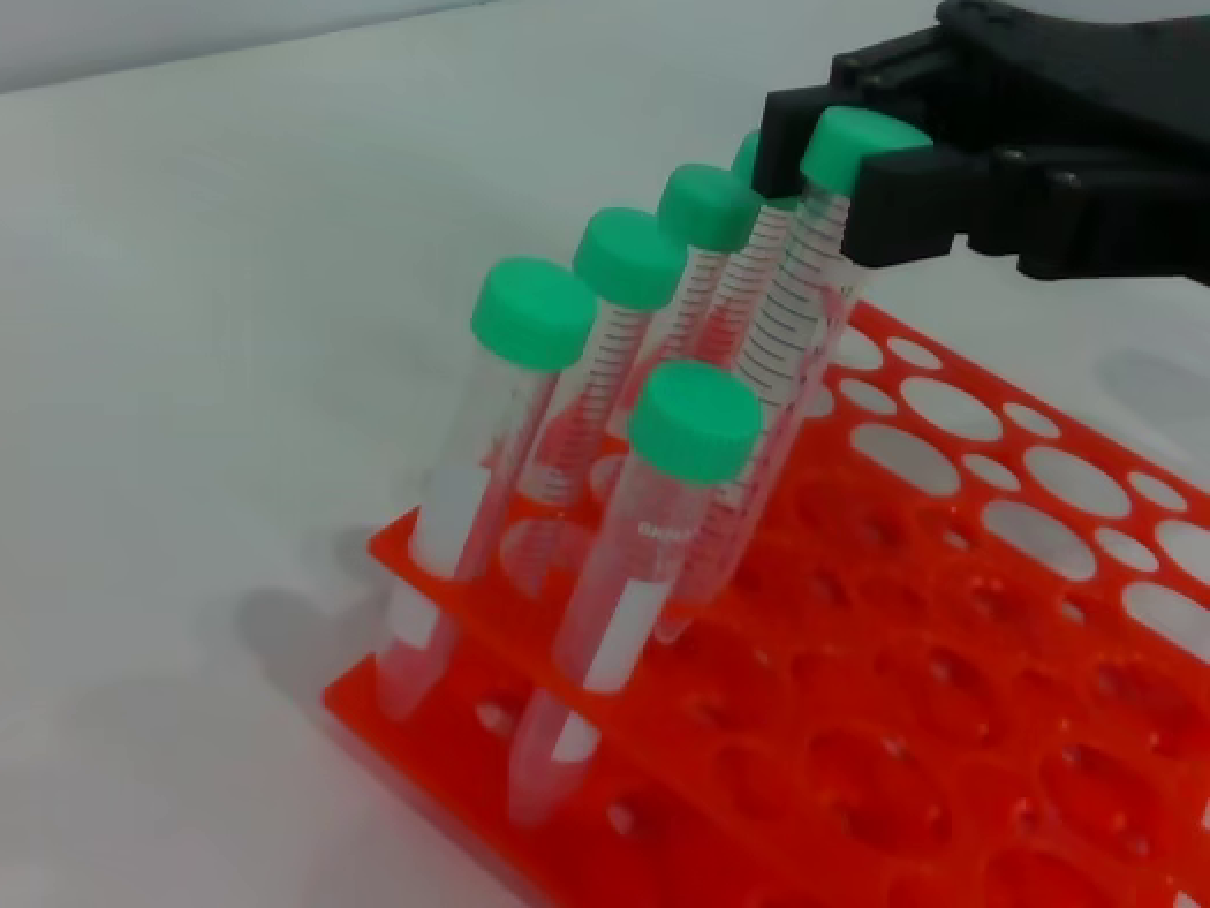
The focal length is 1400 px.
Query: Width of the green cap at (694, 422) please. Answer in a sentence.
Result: Side to side, the width of the green cap at (694, 422) is about 1.9 cm.
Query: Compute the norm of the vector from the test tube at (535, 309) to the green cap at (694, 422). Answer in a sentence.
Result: As the crow flies, the test tube at (535, 309) to the green cap at (694, 422) is 3.2 cm.
